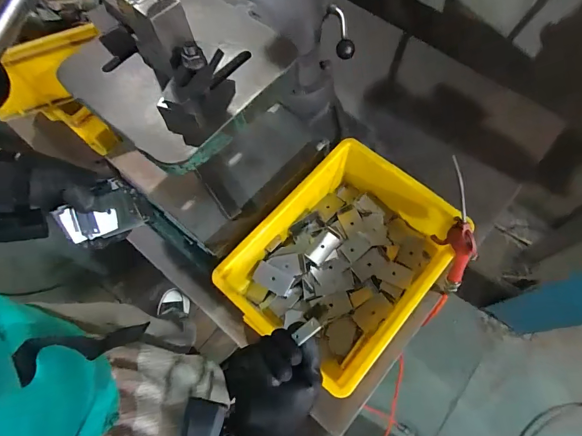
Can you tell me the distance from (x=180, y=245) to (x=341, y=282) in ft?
0.97

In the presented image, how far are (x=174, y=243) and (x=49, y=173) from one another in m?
0.28

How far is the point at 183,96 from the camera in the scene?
0.43 m

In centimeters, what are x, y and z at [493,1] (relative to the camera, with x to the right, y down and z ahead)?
(56.0, -59.9, 98.7)

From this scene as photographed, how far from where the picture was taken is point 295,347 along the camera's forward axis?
0.35 metres

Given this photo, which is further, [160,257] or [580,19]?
[580,19]

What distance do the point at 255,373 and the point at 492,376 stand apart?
1219 mm

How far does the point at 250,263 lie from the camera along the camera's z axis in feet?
2.01

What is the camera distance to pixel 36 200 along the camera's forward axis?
0.42 metres

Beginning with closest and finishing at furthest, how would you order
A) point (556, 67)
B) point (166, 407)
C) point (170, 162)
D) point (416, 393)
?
point (170, 162), point (166, 407), point (556, 67), point (416, 393)

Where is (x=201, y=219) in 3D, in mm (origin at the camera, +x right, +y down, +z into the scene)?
(-156, 2, 652)

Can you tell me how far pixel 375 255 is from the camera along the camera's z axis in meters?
0.64

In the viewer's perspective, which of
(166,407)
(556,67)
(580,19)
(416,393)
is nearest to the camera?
(166,407)

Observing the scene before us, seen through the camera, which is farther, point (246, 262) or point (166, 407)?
point (166, 407)

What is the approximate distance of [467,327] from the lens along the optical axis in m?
1.33

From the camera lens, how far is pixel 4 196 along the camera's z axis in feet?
1.39

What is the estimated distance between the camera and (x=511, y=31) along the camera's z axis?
100.7 cm

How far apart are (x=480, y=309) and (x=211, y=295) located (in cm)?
107.0

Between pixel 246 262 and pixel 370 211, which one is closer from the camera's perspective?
pixel 246 262

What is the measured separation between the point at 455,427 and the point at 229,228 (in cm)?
109.3

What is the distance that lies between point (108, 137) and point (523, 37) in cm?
110.0

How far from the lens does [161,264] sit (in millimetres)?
693

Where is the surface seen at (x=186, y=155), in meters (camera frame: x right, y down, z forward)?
(-0.125, -0.075, 0.449)
